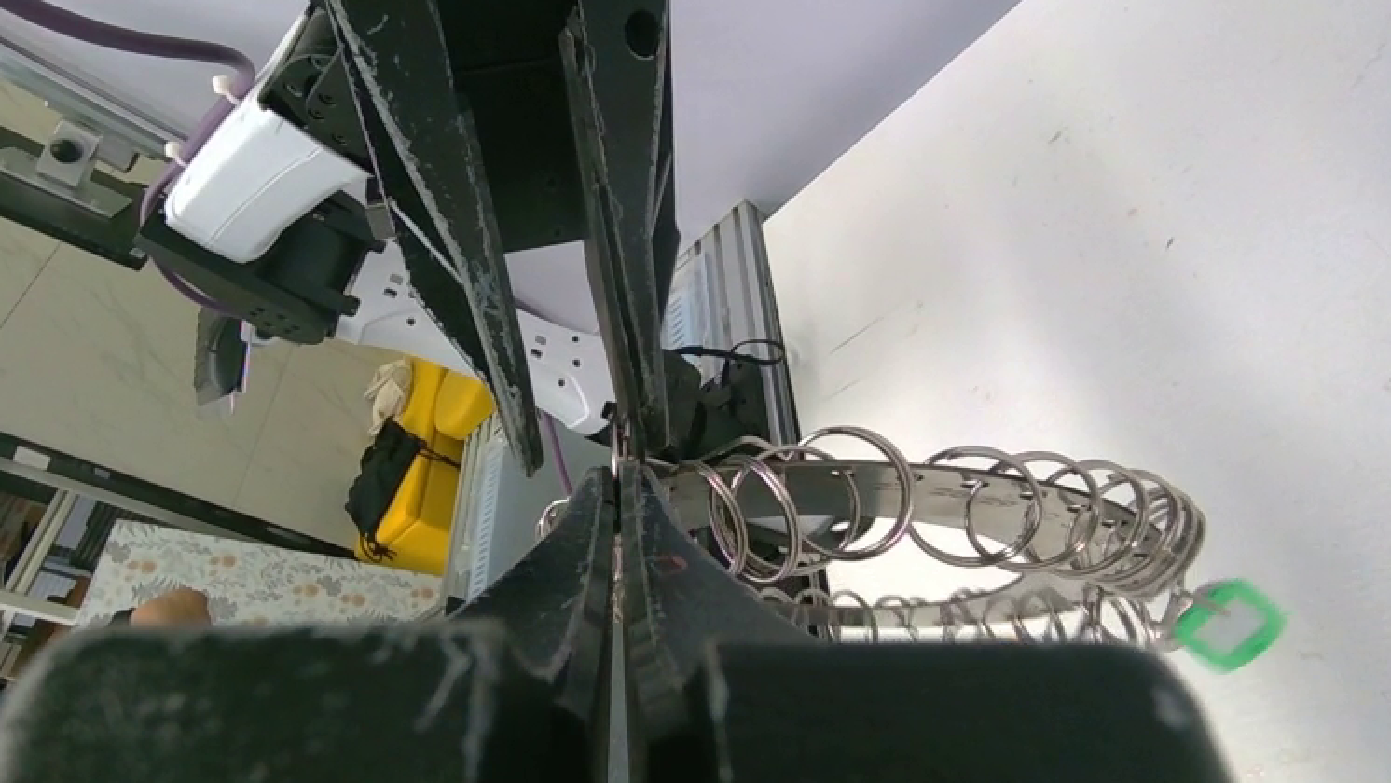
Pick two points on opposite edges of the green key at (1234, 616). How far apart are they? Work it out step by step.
True size ≈ 3.8 cm
Edges: (1203, 658), (1255, 588)
Apparent size = √((1255 - 1203)² + (658 - 588)²) = 87 px
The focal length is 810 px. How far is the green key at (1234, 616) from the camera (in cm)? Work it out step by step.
Distance = focal length × true size / apparent size = 810 × 3.8 / 87 = 35.4 cm
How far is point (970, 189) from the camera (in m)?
0.59
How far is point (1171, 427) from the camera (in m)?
0.41
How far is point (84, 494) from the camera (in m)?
2.45
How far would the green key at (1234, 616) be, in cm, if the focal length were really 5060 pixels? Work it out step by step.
Distance = focal length × true size / apparent size = 5060 × 3.8 / 87 = 221.0 cm
